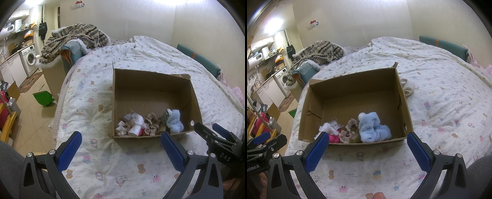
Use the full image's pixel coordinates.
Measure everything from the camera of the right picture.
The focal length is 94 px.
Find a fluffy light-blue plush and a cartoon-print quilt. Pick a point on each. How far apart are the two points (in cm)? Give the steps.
Fluffy light-blue plush: pixel (372, 127), depth ≈ 22.2 cm
Cartoon-print quilt: pixel (446, 99), depth ≈ 28.1 cm
Difference in the image plane ≈ 30.7 cm
Depth difference = 28.1 - 22.2 = 5.9 cm
Distance = √(difference in the image plane² + depth difference²) = √(30.7² + 5.9²) = 31.3 cm
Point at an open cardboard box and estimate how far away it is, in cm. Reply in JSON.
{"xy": [404, 107], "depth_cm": 20.1}
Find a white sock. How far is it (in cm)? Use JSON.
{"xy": [407, 87], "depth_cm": 31.8}
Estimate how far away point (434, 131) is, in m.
0.223
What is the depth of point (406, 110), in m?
0.189
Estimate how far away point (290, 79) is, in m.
0.678
